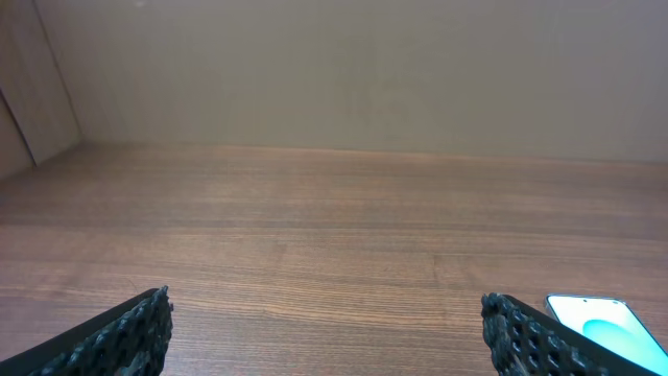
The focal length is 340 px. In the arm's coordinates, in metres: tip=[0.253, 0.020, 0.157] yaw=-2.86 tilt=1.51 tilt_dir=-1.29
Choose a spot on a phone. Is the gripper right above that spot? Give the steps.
Phone: pixel (599, 318)
Going straight down, the gripper lands: below the picture
Offset right in the picture ≈ 0.235 m
Offset up in the picture ≈ 0.135 m
Picture right, in the arm's axes = (cos(yaw), sin(yaw)) = (cos(-2.86), sin(-2.86)) = (-0.961, -0.278)
Picture up, in the arm's axes = (-sin(yaw), cos(yaw)) = (0.278, -0.961)
Move = offset right × picture right + offset up × picture up = 0.235 × (-0.961, -0.278) + 0.135 × (0.278, -0.961) = (-0.188, -0.195) m
Target = tip + move = (0.253, 0.020) + (-0.188, -0.195) = (0.065, -0.175) m
Distance to move = √((-0.188)² + (-0.195)²) = 0.271 m
Lined up (within 0.02 m)? 0.271 ≥ 0.02, so no
